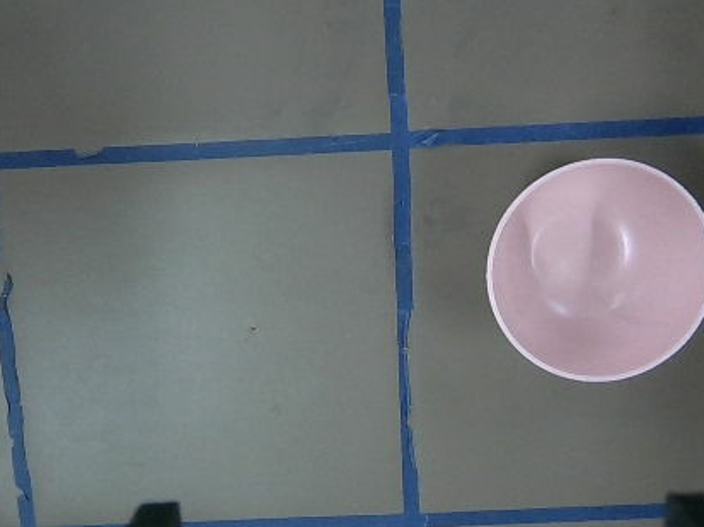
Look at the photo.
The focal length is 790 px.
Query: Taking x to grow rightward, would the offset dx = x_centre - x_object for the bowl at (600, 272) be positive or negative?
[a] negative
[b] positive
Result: a
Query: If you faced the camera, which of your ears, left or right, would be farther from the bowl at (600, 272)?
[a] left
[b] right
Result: b
